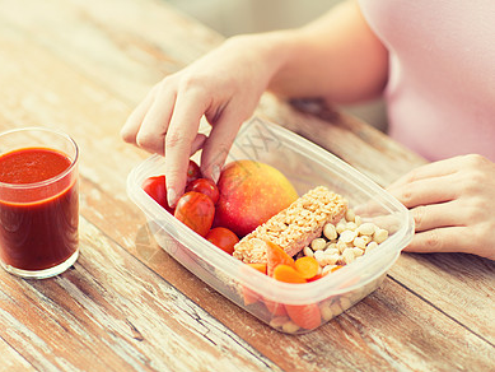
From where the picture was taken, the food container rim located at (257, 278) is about 66.0 centimetres away.
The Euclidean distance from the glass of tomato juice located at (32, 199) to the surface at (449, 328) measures 30.1 centimetres.
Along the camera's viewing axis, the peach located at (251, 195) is 73.6 centimetres out.
